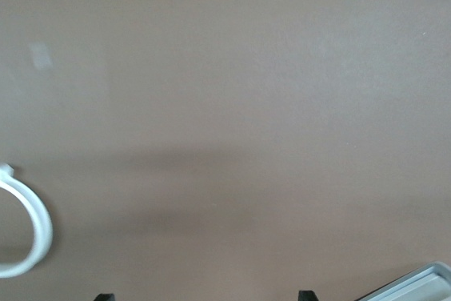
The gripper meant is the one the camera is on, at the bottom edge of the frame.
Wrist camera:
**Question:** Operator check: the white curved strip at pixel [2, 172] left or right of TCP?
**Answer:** left

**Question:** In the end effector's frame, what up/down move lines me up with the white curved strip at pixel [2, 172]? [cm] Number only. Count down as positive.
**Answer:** -5.1

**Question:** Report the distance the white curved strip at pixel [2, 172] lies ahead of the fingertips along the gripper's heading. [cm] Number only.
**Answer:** 29.1

